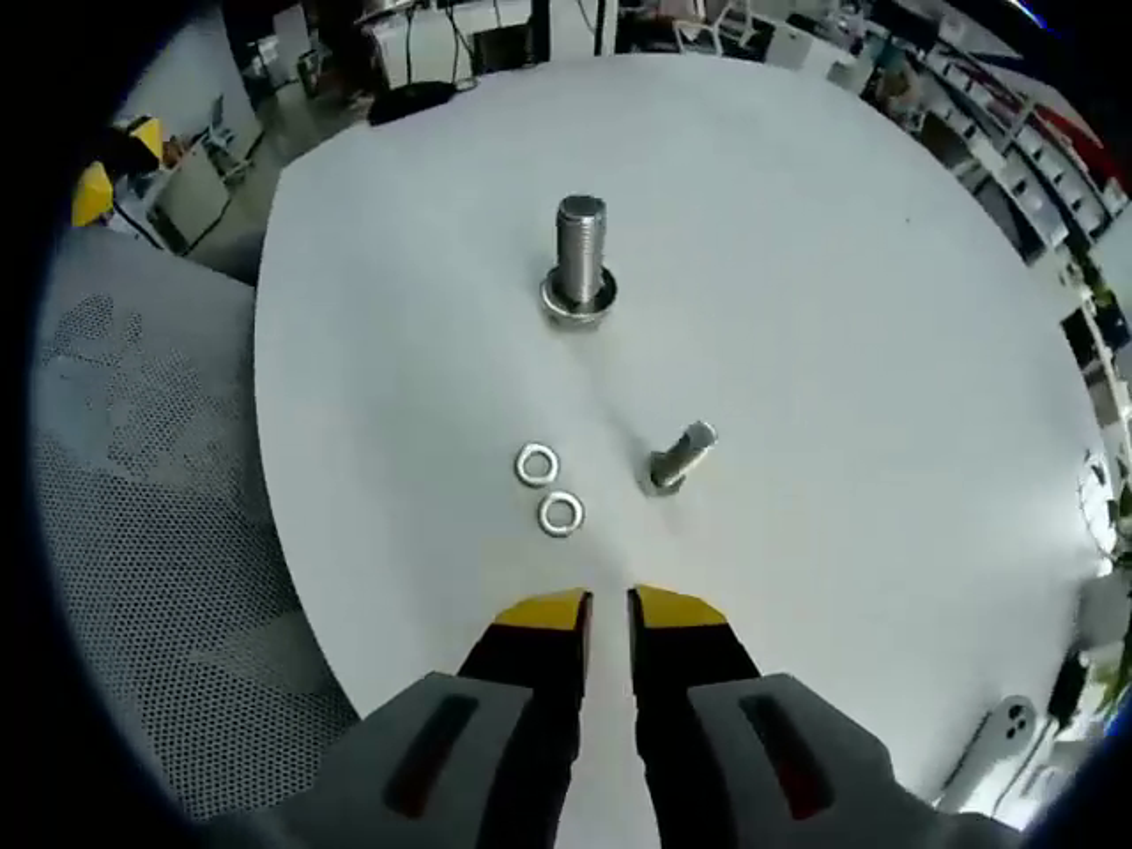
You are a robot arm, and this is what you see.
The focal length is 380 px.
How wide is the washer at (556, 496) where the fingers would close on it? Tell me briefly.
Edge to edge, the washer at (556, 496) spans 1.9 cm.

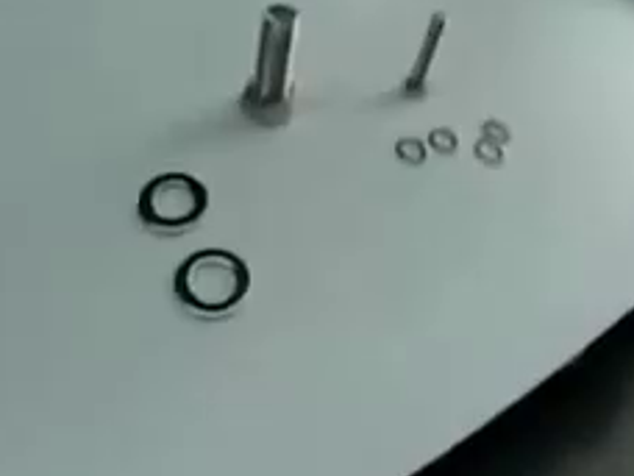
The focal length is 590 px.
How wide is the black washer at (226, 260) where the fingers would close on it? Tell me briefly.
Edge to edge, the black washer at (226, 260) spans 3.2 cm.

